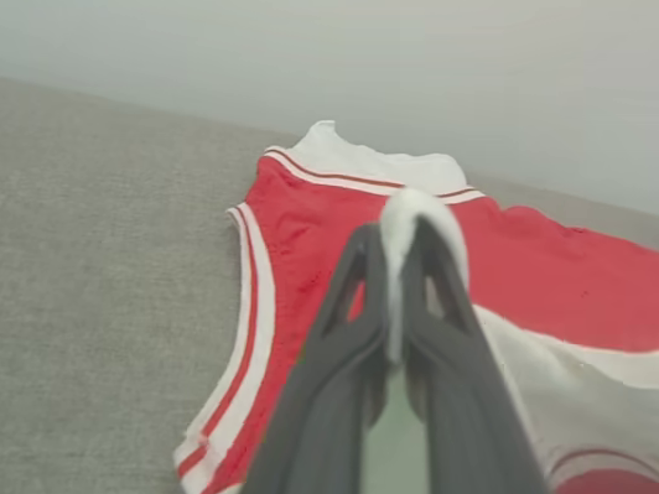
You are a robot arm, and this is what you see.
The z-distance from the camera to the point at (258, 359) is 270 millimeters.
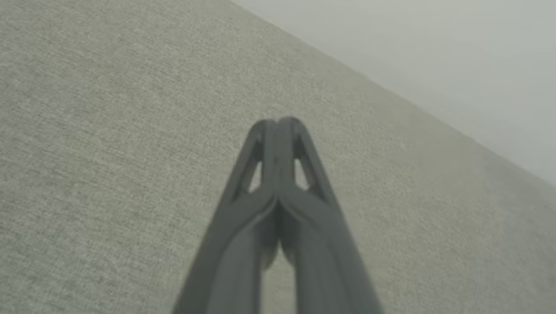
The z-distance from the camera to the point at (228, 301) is 68 millimeters.
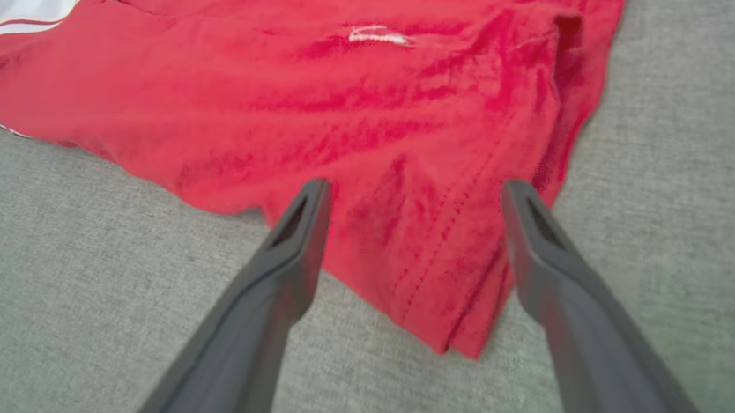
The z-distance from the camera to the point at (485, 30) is 139 millimeters.
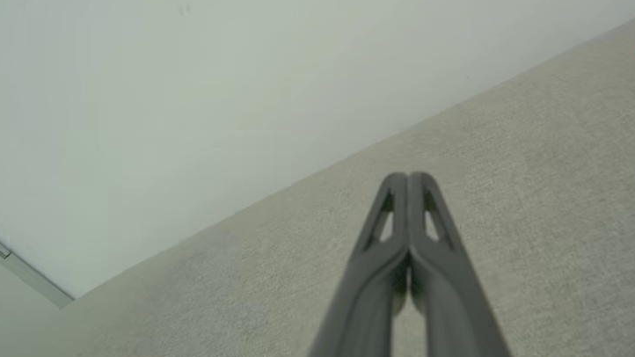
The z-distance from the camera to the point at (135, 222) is 914 millimeters.
